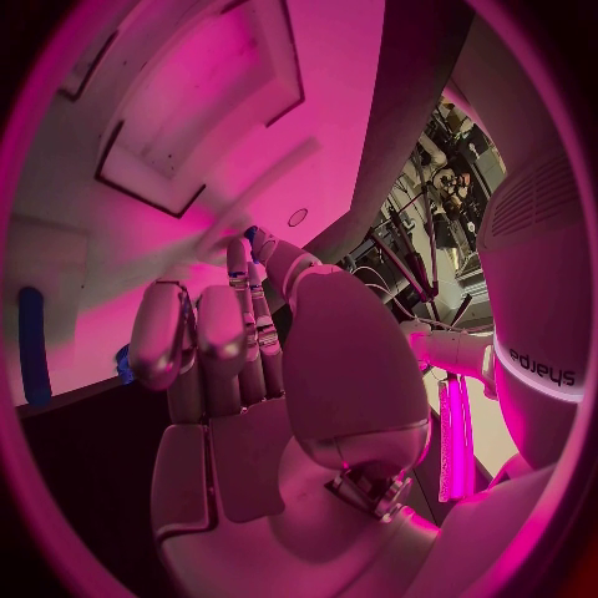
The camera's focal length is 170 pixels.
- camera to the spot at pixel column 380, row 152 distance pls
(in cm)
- 15.1 cm
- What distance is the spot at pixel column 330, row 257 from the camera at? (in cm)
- 49.2 cm
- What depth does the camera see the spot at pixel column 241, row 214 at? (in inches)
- 4.2 in
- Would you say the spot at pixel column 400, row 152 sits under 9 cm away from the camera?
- nope
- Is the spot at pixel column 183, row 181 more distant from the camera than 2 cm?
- yep
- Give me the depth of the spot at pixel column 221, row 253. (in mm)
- 131 mm
